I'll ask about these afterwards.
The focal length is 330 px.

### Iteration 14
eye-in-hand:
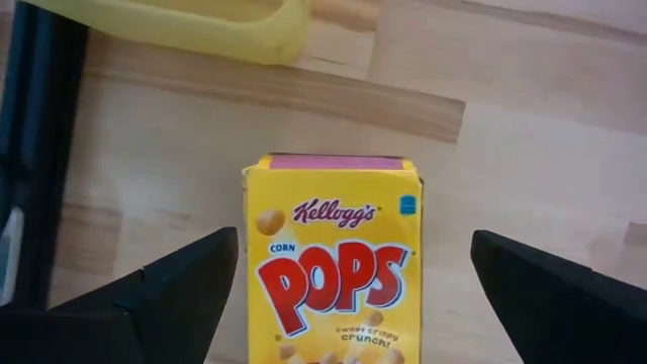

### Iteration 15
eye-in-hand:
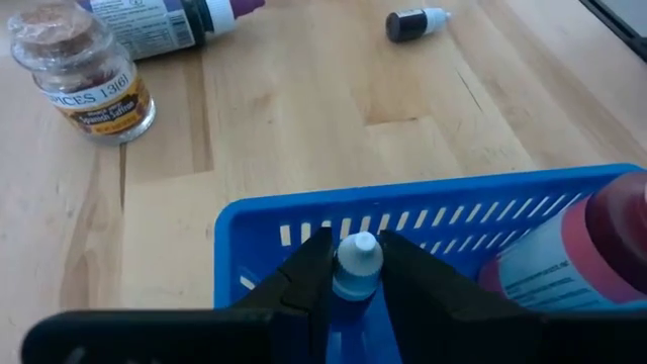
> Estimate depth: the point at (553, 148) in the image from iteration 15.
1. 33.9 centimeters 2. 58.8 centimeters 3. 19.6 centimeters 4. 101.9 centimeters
3
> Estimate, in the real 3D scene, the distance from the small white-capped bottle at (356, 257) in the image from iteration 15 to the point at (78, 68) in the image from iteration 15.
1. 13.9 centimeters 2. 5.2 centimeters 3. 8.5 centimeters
1
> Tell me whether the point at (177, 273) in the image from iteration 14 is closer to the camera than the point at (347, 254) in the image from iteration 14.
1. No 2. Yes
2
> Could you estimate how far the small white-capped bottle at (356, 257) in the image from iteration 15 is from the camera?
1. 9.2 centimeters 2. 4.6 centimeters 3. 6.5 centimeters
1
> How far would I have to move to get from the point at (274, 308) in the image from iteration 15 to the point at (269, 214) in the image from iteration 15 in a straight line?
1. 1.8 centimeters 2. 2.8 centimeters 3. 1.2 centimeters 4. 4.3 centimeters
4
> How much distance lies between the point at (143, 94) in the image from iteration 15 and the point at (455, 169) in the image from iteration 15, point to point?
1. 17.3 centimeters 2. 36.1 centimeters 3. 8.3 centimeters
1
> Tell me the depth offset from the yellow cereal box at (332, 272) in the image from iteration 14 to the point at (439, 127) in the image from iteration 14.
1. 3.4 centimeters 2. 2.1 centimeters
1
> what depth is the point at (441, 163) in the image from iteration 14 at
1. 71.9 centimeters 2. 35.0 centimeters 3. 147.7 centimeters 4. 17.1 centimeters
4
